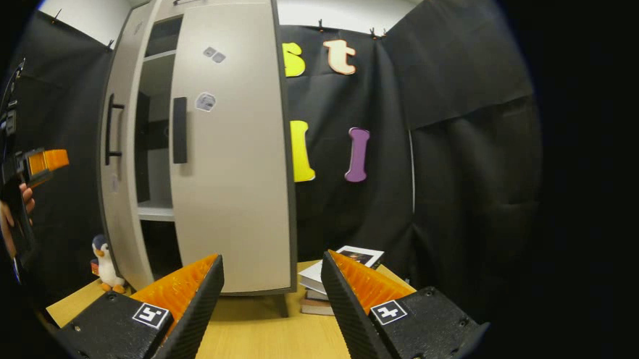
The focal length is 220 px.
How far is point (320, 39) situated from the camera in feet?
3.02

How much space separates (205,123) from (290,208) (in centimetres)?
22.6

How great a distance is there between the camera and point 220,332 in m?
0.33

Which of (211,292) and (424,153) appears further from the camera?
(424,153)

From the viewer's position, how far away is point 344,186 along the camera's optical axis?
1027 mm

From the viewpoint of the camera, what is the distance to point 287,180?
1.241 ft

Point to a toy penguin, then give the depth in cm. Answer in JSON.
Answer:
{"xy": [106, 263], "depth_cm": 33.2}

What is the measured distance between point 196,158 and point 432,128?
3.257ft

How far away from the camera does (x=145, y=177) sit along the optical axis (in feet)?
2.01

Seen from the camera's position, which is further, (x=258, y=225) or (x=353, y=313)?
(x=258, y=225)

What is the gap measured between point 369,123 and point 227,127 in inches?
32.69

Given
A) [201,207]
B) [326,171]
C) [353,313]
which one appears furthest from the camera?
[326,171]

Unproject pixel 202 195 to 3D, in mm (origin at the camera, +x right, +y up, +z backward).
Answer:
(-196, -32, -334)

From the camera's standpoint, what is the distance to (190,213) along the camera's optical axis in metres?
0.33

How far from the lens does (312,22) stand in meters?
0.91

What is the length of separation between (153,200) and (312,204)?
2.221 ft

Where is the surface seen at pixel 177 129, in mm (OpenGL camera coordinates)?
(-234, 100, -303)

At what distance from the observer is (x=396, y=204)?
109.5cm
